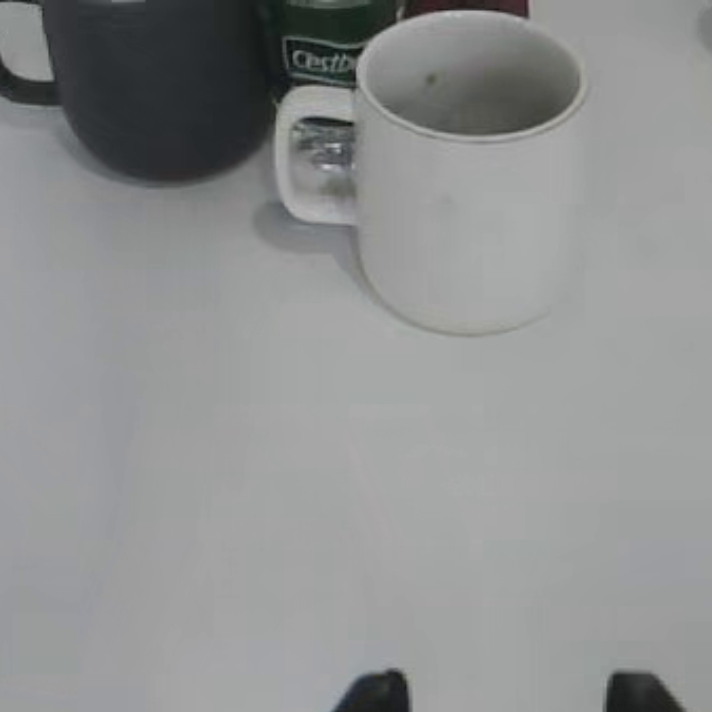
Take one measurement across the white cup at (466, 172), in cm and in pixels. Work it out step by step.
Physical size ≈ 11.4 cm
Edges: (277, 166), (583, 176)
Apparent size = √((583 − 277)² + (176 − 166)²) = 306 px
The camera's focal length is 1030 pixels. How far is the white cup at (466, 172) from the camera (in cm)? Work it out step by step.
Depth = focal length × physical size / apparent size = 1030 × 11.4 / 306 = 38.4 cm
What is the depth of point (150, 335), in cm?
39.5
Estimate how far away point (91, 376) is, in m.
0.38
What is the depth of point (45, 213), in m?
0.44
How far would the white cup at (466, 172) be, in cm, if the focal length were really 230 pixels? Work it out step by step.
Depth = focal length × physical size / apparent size = 230 × 11.4 / 306 = 8.6 cm
